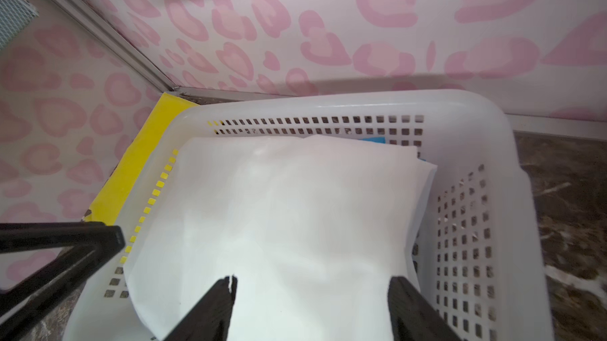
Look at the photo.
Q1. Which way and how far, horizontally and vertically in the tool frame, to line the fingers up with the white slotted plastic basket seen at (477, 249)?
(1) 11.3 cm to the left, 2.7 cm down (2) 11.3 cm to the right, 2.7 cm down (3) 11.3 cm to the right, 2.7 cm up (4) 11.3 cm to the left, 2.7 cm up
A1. (2) 11.3 cm to the right, 2.7 cm down

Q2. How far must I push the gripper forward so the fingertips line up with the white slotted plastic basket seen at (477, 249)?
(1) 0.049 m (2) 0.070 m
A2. (1) 0.049 m

